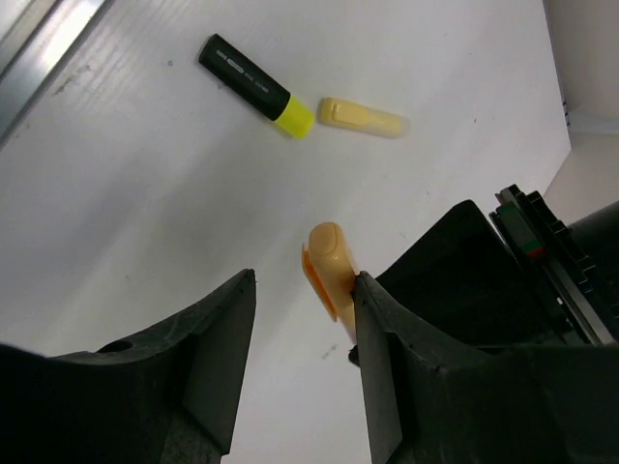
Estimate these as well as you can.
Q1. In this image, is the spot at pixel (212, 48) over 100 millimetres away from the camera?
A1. yes

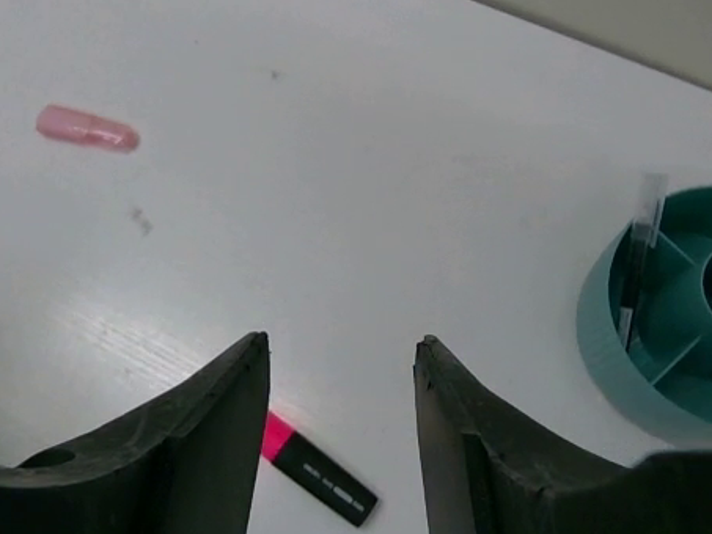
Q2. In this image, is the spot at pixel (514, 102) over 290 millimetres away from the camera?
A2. yes

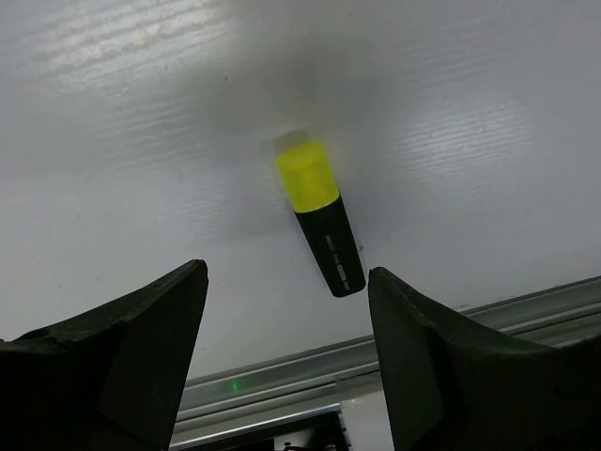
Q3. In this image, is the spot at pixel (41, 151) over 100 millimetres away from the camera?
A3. yes

